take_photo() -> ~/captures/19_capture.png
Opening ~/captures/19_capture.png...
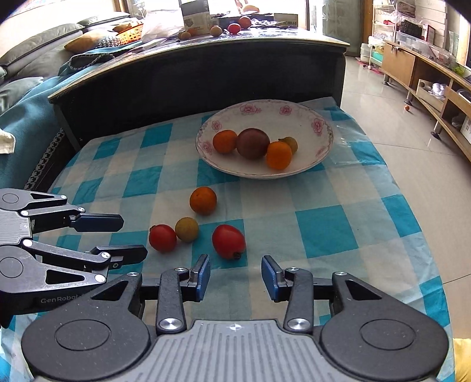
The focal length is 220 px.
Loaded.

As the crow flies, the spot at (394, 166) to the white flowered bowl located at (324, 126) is 60.6 centimeters.
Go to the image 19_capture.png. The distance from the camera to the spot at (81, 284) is 10.0 centimeters.
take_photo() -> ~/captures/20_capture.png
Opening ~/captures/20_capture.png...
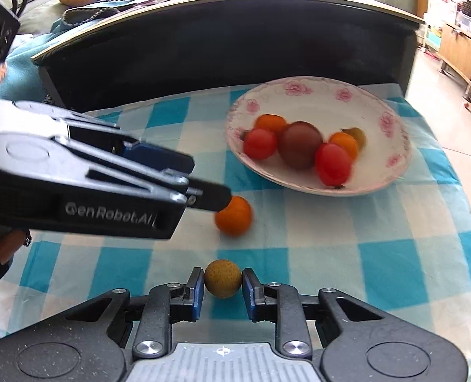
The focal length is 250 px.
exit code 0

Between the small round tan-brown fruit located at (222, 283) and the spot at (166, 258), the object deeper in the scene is the spot at (166, 258).
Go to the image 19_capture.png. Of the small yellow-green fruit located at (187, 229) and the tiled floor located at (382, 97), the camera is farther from the tiled floor.
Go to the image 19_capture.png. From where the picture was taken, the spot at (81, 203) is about 28.4 centimeters away.
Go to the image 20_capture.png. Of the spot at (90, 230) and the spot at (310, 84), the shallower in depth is the spot at (90, 230).
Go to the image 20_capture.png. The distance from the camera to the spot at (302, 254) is 18.1 centimeters.
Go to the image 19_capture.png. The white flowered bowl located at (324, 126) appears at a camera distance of 27.2 centimeters.
